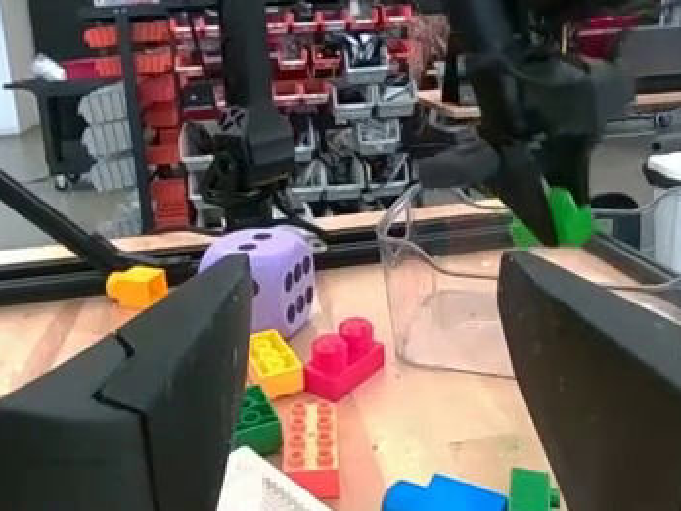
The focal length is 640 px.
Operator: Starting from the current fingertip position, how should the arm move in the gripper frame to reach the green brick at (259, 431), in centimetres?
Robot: 4.4 cm to the left; 23.4 cm down; 21.0 cm forward
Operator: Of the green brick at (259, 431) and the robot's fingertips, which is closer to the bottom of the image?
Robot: the green brick at (259, 431)
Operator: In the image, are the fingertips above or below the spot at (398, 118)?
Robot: below
